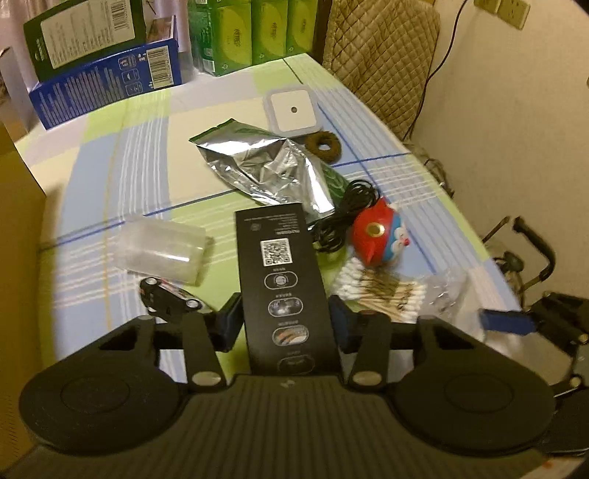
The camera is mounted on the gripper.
Find a silver foil bag and give the pixel.
column 268, row 170
Locate a black box with one point.
column 285, row 283
